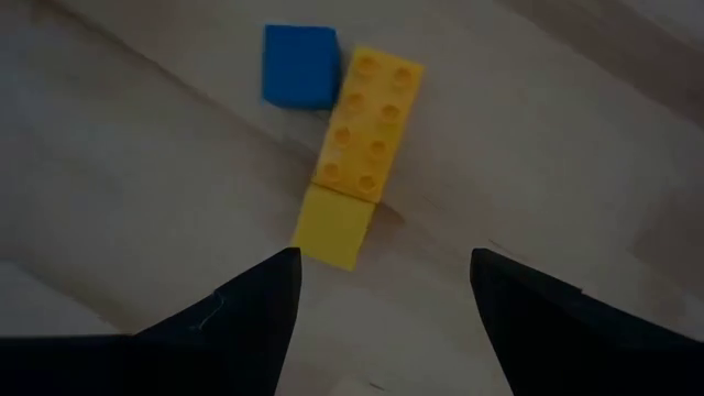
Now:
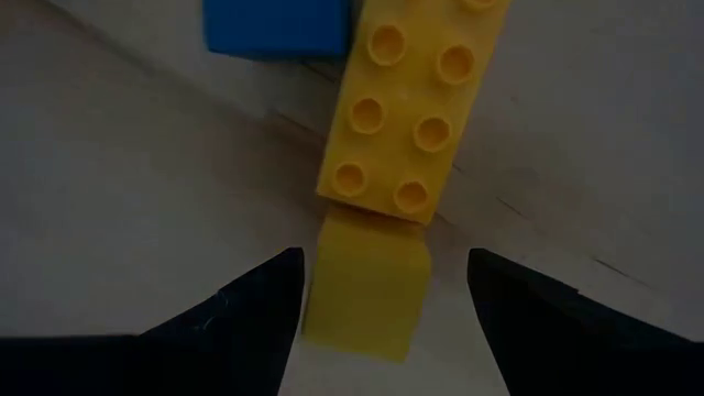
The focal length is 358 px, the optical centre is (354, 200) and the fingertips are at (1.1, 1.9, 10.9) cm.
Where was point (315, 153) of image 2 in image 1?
[312, 163]
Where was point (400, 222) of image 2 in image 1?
[360, 201]
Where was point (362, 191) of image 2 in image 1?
[339, 179]
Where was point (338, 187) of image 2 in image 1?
[325, 176]
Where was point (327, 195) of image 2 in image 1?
[318, 181]
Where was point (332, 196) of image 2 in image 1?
[322, 182]
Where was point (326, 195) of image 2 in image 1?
[317, 181]
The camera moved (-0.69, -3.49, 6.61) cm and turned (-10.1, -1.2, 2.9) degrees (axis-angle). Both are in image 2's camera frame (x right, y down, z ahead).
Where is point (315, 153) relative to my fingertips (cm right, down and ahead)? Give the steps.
Match in image 1: (312, 163)
Lens distortion: small
Without the rotation = (312, 163) rotated by (10.1, 1.2, -2.9) degrees = (315, 100)
Parallax in y = 100 - 153 = -53 px
Pixels from centre = 100 - 200 = -100 px
Depth = (focal length · move down - pixels from centre · move ahead) / parallax = (358 · (-3.49) - (-100) · 6.61) / (-53) = (-1249.42 - (-661)) / (-53) = -588.42 / (-53) = 11.1 cm
Right of the camera = (x - centre x) · depth / focal length = (315 - 354) · 11.1 / 358 = -1.2 cm
Down from the camera = (y - centre y) · depth / focal length = (153 - 200) · 11.1 / 358 = -1.5 cm
Offset = (right, down, depth) - fingertips = (-1.2, -1.5, 11.1) - (1.1, 1.9, 10.9) = (-2.3, -3.4, 0.2) cm
If I closed now, would that point be between the fingertips? no
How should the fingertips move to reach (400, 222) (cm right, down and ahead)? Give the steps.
Match in image 1: (360, 201)
Lens distortion: small
Without the rotation = (360, 201) rotated by (10.1, 1.2, -2.9) degrees = (366, 137)
Parallax in y = 137 - 222 = -85 px
Pixels from centre = 137 - 200 = -63 px
Depth = (focal length · move down - pixels from centre · move ahead) / parallax = (358 · (-3.49) - (-63) · 6.61) / (-85) = (-1249.42 - (-416.43)) / (-85) = -832.99 / (-85) = 9.8 cm
Right of the camera = (x - centre x) · depth / focal length = (400 - 354) · 9.8 / 358 = 1.3 cm
Down from the camera = (y - centre y) · depth / focal length = (222 - 200) · 9.8 / 358 = 0.6 cm
Offset = (right, down, depth) - fingertips = (1.3, 0.6, 9.8) - (1.1, 1.9, 10.9) = (0.2, -1.3, -1.1) cm
If I closed now, would that point be between the fingertips? maybe
